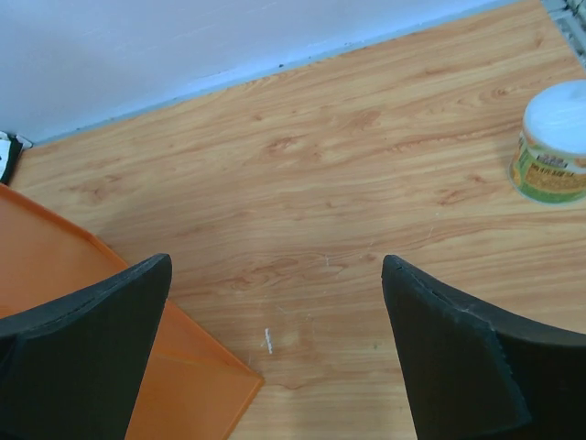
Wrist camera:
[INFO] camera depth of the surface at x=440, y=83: 45.1 cm
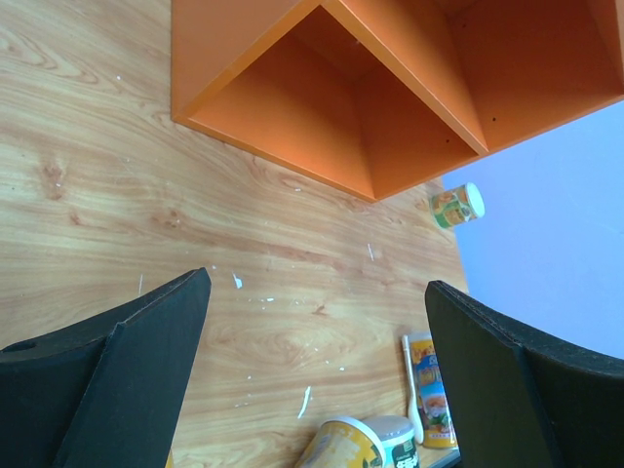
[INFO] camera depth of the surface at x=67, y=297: 24.8 cm
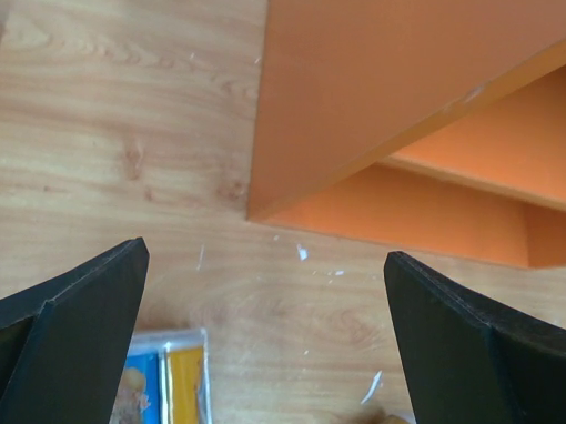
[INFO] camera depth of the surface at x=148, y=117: 36.5 cm
